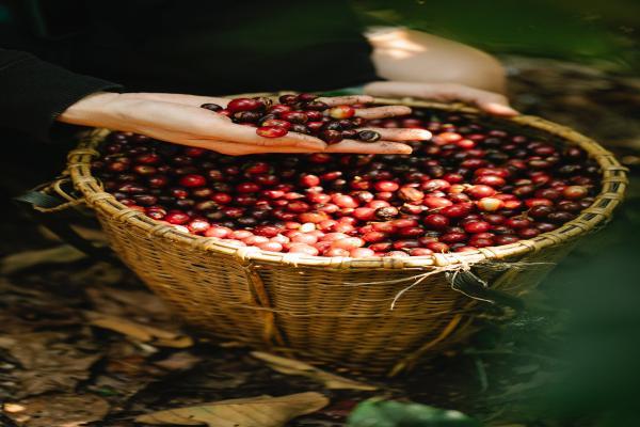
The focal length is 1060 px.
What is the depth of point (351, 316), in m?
0.60
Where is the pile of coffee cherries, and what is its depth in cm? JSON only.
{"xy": [362, 192], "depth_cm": 65.6}
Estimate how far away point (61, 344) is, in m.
0.70
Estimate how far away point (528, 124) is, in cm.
74.1
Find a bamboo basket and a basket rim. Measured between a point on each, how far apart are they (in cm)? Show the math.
Bamboo basket: at (337, 286), depth ≈ 57.9 cm
Basket rim: at (481, 254), depth ≈ 56.8 cm
Offset in the image plane ≈ 7.9 cm
Depth offset = 57.9 − 56.8 = 1.1 cm
Total distance = √(offset in the image plane² + depth offset²) = √(7.9² + 1.1²) = 8.0 cm
